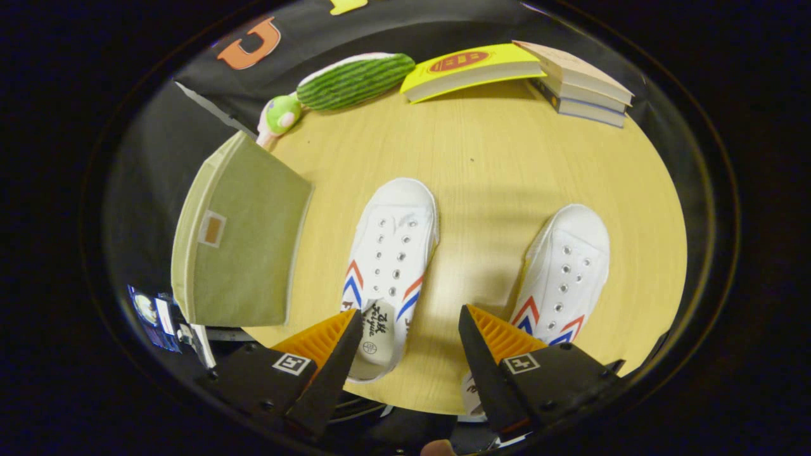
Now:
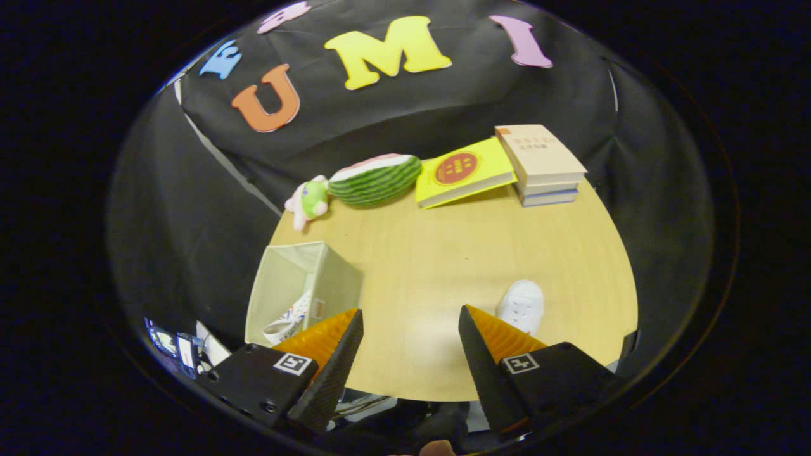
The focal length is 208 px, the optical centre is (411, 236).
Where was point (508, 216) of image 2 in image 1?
[539, 120]
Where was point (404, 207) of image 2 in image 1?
[386, 105]
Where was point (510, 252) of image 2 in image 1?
[544, 162]
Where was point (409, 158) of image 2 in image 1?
[396, 55]
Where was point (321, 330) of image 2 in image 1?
on the gripper
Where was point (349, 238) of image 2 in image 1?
[312, 149]
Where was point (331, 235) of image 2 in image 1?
[294, 145]
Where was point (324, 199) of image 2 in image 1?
[293, 110]
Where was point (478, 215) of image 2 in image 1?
[491, 112]
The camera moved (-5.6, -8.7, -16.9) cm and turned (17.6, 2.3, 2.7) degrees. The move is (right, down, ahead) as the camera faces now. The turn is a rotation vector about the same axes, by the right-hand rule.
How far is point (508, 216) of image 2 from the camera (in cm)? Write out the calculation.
In image 1: (539, 120)
Lens distortion: too large to triangulate
Depth ≈ 47.1 cm
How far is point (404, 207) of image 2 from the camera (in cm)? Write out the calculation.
In image 1: (386, 105)
Lens distortion: too large to triangulate
Depth ≈ 58.5 cm
